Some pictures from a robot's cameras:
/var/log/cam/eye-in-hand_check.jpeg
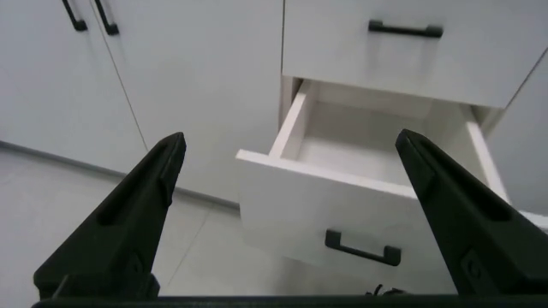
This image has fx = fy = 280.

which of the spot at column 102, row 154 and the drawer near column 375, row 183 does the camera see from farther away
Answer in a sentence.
In terms of distance to the camera, between the spot at column 102, row 154 and the drawer near column 375, row 183 the larger belongs to the spot at column 102, row 154.
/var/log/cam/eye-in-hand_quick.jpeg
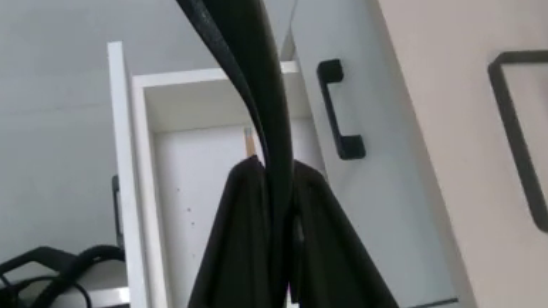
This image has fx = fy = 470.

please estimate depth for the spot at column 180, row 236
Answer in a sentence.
In this image, the depth of the spot at column 180, row 236 is roughly 65.9 centimeters.
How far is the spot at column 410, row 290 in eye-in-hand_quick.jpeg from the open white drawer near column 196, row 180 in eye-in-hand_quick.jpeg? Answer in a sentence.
distance from the spot at column 410, row 290 in eye-in-hand_quick.jpeg to the open white drawer near column 196, row 180 in eye-in-hand_quick.jpeg is roughly 40.8 centimeters
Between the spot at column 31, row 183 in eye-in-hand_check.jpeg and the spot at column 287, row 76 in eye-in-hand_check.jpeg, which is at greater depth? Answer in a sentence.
From the camera's viewpoint, the farther of the spot at column 31, row 183 in eye-in-hand_check.jpeg and the spot at column 287, row 76 in eye-in-hand_check.jpeg is the spot at column 31, row 183 in eye-in-hand_check.jpeg.
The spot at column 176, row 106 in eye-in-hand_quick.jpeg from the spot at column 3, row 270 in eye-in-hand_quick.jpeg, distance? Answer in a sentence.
Going straight from the spot at column 176, row 106 in eye-in-hand_quick.jpeg to the spot at column 3, row 270 in eye-in-hand_quick.jpeg covers 43.4 centimeters.
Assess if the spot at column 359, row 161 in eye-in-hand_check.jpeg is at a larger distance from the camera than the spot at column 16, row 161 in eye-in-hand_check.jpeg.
no
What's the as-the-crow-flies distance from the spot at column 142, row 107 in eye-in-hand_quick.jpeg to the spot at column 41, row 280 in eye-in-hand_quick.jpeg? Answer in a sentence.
Going straight from the spot at column 142, row 107 in eye-in-hand_quick.jpeg to the spot at column 41, row 280 in eye-in-hand_quick.jpeg covers 35.6 centimeters.
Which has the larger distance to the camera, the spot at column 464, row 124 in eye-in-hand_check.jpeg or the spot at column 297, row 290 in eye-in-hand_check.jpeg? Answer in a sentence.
Checking the spot at column 464, row 124 in eye-in-hand_check.jpeg against the spot at column 297, row 290 in eye-in-hand_check.jpeg, the farther from the camera turns out to be the spot at column 297, row 290 in eye-in-hand_check.jpeg.
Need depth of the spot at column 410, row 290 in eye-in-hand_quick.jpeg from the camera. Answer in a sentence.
The camera sees the spot at column 410, row 290 in eye-in-hand_quick.jpeg at a depth of 36.0 centimeters.
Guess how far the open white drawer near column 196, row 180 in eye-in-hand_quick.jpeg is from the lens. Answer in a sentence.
The picture puts the open white drawer near column 196, row 180 in eye-in-hand_quick.jpeg at a depth of 69.3 centimeters.
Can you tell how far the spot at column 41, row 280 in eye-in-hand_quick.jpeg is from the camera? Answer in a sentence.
Measured from the camera, the spot at column 41, row 280 in eye-in-hand_quick.jpeg is 70.7 centimeters away.
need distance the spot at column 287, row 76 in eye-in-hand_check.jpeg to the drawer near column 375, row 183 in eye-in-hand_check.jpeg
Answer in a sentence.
The distance separating the spot at column 287, row 76 in eye-in-hand_check.jpeg and the drawer near column 375, row 183 in eye-in-hand_check.jpeg is roughly 28.3 centimeters.
